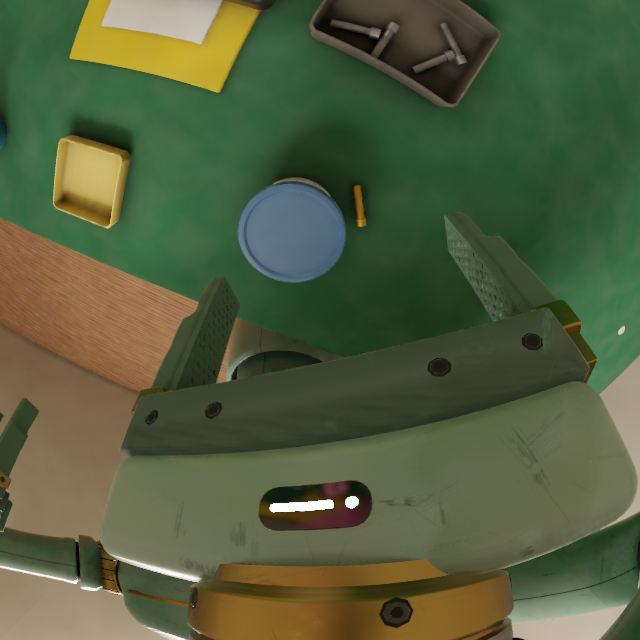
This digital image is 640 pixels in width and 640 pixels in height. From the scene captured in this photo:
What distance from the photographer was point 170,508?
0.163 feet

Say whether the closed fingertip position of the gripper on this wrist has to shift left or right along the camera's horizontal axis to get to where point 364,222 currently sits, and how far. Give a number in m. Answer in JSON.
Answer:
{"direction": "right", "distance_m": 0.034}

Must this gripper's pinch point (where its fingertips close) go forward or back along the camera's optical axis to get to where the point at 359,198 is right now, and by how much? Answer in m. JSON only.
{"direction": "forward", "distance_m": 0.119}

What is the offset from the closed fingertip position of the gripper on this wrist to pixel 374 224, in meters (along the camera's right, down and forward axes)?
(0.045, -0.063, 0.142)

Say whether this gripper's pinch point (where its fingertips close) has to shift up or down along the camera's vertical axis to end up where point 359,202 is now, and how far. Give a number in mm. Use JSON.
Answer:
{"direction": "up", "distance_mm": 78}

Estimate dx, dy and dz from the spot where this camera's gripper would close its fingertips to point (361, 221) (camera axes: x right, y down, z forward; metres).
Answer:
(0.031, -0.062, 0.130)

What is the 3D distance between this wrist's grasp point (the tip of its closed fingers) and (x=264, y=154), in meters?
0.164

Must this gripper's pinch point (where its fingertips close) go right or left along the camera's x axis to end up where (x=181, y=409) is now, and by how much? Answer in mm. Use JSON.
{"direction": "left", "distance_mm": 42}

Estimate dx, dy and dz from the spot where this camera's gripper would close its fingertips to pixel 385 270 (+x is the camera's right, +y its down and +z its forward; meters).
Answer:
(0.062, -0.023, 0.173)

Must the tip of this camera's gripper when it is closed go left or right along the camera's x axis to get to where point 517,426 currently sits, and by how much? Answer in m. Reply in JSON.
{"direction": "right", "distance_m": 0.025}

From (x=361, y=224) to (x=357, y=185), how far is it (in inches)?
1.46

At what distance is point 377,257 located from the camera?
0.314 metres

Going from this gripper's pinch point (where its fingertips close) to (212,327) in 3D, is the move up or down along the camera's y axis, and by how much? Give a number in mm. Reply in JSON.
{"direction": "down", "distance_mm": 32}

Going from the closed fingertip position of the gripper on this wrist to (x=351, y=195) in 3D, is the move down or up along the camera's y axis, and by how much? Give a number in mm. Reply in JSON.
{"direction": "up", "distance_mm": 86}

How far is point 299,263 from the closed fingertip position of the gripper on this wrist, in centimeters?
11.9

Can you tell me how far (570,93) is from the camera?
0.184 m

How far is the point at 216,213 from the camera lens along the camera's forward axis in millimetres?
284

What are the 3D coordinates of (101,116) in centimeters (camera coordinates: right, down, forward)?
(-21.3, -19.8, 21.0)
